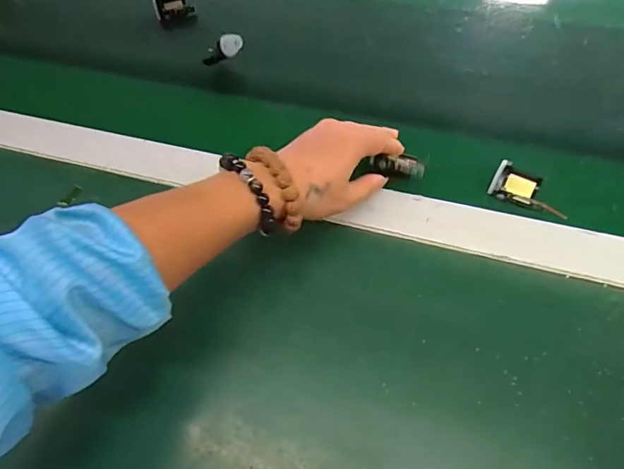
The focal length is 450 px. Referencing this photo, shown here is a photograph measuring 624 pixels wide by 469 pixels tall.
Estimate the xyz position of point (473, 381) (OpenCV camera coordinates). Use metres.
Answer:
(0.122, 0.111, 0.338)

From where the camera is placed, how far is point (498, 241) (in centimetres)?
39.4

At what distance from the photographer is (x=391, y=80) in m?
0.54

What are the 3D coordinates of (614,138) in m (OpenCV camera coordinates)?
(0.316, -0.100, 0.466)

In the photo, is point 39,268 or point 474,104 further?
point 474,104

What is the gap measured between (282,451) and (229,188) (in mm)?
200

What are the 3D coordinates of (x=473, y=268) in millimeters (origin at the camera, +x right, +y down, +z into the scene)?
(139, 29, 384)

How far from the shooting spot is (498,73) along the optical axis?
1.730 feet

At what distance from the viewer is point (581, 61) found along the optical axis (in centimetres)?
52.1

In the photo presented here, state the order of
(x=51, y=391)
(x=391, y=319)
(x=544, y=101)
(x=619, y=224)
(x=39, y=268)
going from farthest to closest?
(x=544, y=101), (x=619, y=224), (x=391, y=319), (x=51, y=391), (x=39, y=268)

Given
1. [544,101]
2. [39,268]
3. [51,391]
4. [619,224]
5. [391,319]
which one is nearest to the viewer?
[39,268]

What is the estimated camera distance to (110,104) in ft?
2.10

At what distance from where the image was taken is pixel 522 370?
0.34 meters

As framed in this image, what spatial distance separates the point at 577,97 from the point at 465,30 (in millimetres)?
159

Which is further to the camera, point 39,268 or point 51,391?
point 51,391

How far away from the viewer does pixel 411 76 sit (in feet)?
1.76

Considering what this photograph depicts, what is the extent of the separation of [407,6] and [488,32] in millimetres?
111

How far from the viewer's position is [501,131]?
0.49m

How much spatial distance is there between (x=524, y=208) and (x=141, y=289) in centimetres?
34.4

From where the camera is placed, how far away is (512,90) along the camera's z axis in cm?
51.5

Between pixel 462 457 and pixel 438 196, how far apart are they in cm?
23.2

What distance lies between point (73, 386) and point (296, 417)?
0.15 m

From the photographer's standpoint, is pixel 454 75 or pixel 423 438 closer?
pixel 423 438
